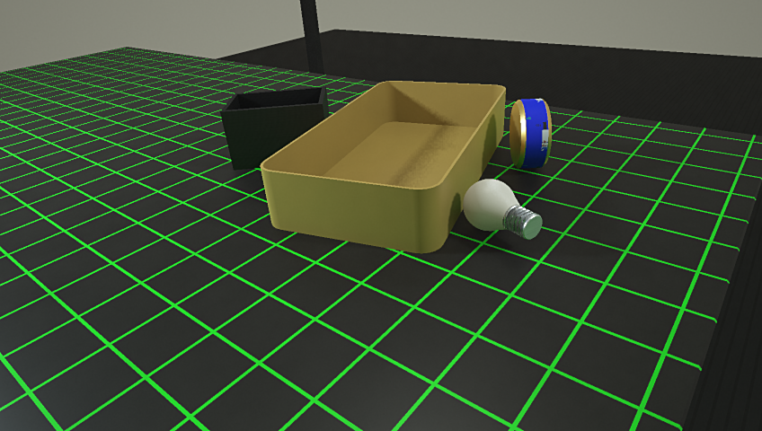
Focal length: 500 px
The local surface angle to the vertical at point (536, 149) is 5 deg.
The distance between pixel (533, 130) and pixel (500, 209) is 6 inches.
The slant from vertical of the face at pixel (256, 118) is 0 deg.
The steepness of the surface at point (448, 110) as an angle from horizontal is 90 deg.
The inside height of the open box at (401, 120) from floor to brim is 3 inches.
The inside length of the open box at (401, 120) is 14 inches.
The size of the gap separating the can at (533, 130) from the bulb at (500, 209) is 4 inches.
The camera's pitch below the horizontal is 29 deg.
